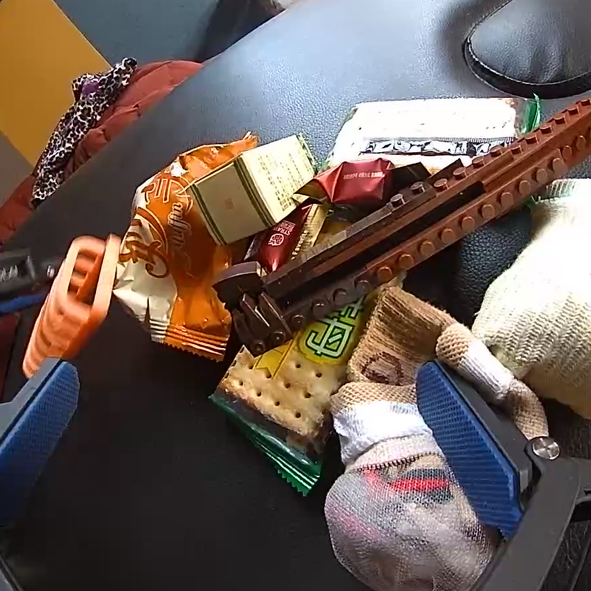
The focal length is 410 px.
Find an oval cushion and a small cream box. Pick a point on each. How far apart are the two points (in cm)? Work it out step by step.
Oval cushion: pixel (566, 28), depth ≈ 16.5 cm
Small cream box: pixel (255, 190), depth ≈ 15.4 cm
Gap across the image ≈ 22.1 cm
Depth gap = 16.5 − 15.4 = 1.1 cm
Total distance = √(gap across the image² + depth gap²) = √(22.1² + 1.1²) = 22.1 cm
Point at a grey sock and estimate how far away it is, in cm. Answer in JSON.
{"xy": [394, 498], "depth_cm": 8.3}
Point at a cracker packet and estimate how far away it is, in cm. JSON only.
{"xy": [288, 392], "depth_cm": 13.6}
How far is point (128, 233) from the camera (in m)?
0.201
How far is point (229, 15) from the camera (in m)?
0.843
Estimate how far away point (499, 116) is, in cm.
14.5
